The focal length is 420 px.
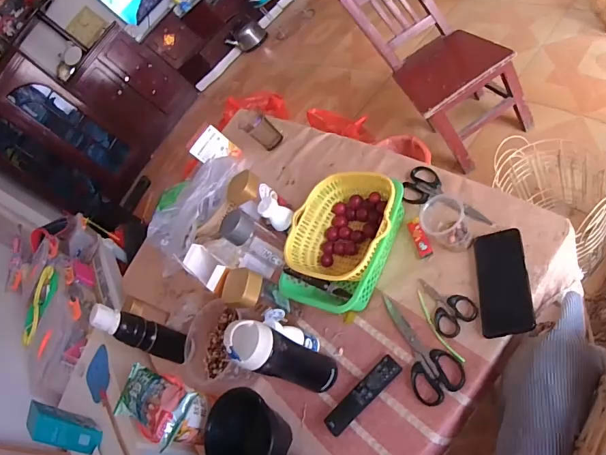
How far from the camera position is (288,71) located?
2.392 metres

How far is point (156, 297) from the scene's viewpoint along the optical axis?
1.088 m

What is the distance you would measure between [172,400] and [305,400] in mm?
229

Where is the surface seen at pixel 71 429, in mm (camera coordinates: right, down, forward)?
(-547, 433, 765)

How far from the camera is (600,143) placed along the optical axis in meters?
0.954

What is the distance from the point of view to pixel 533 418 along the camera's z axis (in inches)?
15.71

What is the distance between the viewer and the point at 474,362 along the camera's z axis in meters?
0.515

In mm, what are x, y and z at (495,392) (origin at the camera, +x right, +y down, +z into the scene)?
(304, 262, 579)

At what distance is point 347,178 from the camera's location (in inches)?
29.82

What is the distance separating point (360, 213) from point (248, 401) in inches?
15.55

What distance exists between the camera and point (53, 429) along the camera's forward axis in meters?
0.737

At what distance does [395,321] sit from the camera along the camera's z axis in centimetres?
62.7

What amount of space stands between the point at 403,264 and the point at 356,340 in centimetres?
14.7

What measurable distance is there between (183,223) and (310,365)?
1.612 ft

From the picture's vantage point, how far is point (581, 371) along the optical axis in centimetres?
40.5

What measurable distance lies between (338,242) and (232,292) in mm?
211

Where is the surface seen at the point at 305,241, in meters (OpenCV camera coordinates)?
(0.004, 0.026, 0.773)
